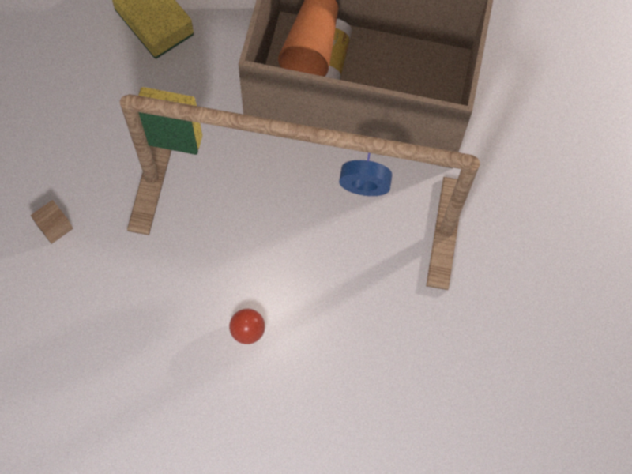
Measure the straight-line distance from the sponge at pixel (x=171, y=127) to the ball at pixel (x=246, y=326).
A. 0.27 meters
B. 0.54 meters
A. 0.27 meters
Please estimate how far pixel (x=497, y=249) lies from the cup at pixel (x=310, y=35).
A. 0.13 meters
B. 0.18 meters
C. 0.26 meters
D. 0.38 meters
D. 0.38 meters
Where along the depth axis is the cup at pixel (x=310, y=35), counting from the camera?
A. 2.37 meters
B. 1.37 meters
B. 1.37 meters
